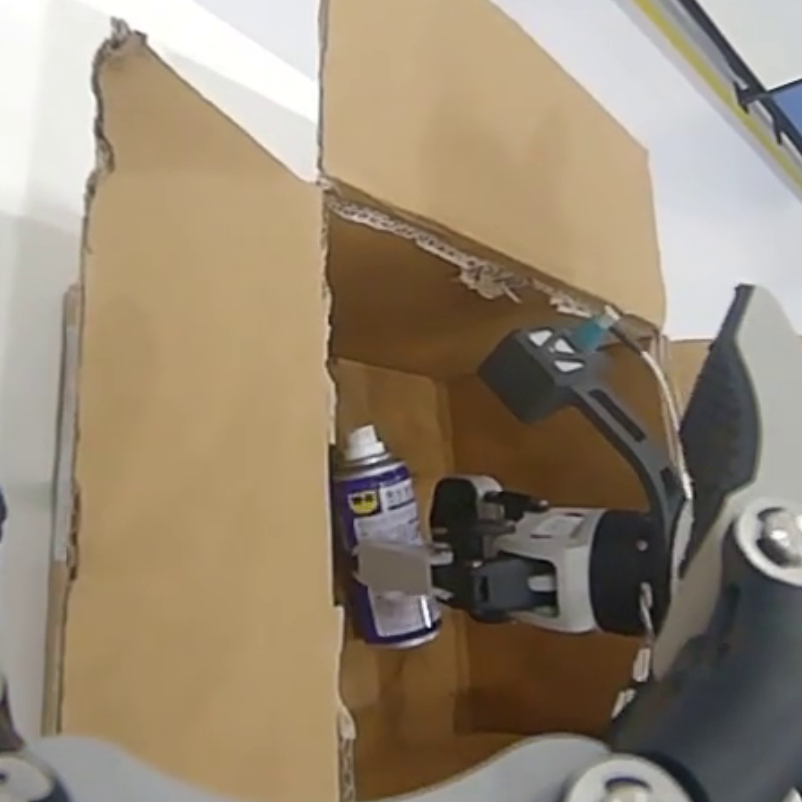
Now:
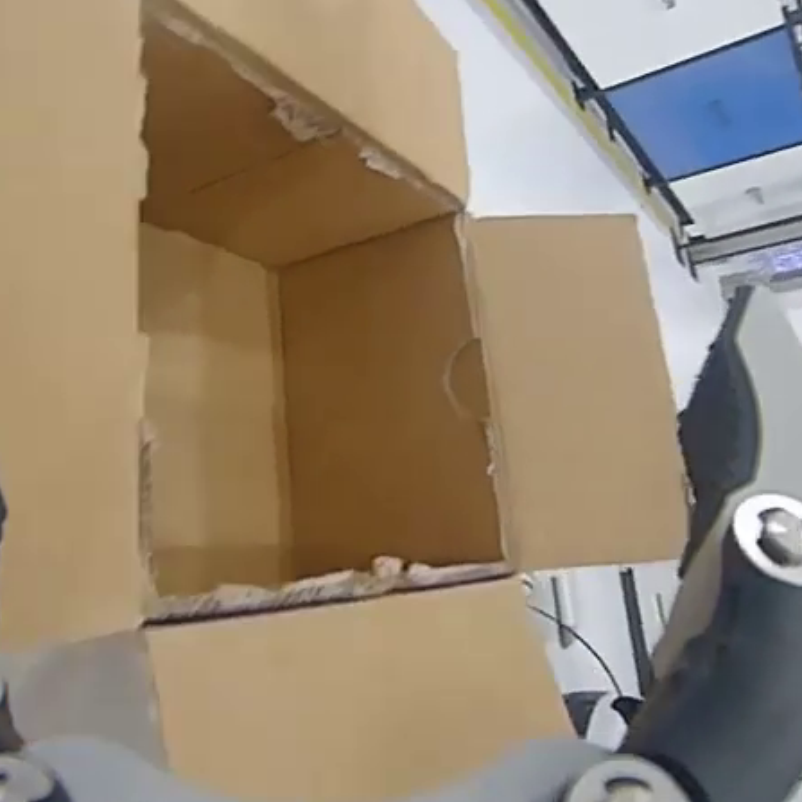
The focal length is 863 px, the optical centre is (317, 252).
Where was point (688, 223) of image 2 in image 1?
out of view
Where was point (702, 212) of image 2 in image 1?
out of view
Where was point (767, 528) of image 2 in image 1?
on the gripper
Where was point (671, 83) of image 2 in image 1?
out of view
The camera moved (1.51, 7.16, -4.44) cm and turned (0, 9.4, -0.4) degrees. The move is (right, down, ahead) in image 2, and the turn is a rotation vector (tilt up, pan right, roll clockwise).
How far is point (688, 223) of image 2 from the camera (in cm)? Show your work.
Match in image 1: out of view, so can't triangulate
Estimated depth ≈ 566.8 cm
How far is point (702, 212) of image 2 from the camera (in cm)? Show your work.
Match in image 1: out of view, so can't triangulate
Estimated depth ≈ 550.3 cm
